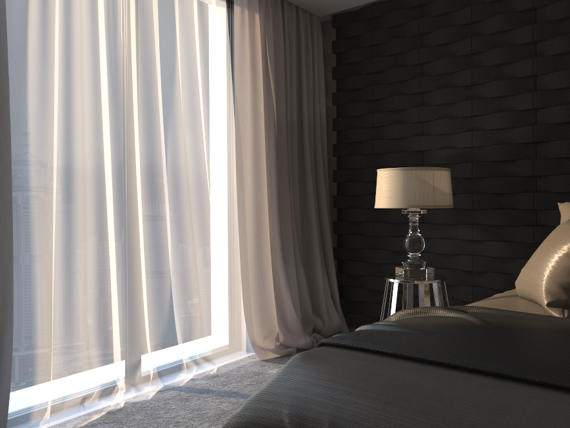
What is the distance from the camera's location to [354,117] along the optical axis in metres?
4.25

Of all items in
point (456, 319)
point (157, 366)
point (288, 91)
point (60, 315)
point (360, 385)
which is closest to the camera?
point (360, 385)

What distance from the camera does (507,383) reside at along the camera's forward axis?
1.39 m

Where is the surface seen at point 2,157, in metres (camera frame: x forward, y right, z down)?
(2.50, -1.17, -0.24)

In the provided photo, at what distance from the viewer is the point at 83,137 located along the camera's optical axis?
113 inches

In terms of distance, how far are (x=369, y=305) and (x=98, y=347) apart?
1949 millimetres

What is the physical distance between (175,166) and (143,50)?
25.8 inches

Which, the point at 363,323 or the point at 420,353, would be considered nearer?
the point at 420,353

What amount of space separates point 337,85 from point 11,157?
8.31 feet

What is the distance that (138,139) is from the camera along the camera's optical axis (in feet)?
10.5

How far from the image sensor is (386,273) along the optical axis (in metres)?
4.05

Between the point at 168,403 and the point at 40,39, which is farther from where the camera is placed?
the point at 168,403

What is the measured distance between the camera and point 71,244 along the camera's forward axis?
2.83m

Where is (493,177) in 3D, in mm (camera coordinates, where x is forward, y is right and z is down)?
(3438, 1305, -230)

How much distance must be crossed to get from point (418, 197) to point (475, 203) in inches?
25.4

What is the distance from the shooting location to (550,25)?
314 cm

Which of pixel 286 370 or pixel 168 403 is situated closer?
pixel 286 370

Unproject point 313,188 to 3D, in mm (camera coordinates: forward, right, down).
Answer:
(4295, 220, -191)

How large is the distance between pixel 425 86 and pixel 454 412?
2823 mm

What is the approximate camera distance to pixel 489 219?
136 inches

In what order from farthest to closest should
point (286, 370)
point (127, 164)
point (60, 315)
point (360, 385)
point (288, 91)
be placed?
point (288, 91), point (127, 164), point (60, 315), point (286, 370), point (360, 385)

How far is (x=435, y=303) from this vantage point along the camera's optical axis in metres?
3.42

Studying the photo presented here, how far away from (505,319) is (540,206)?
1.53m
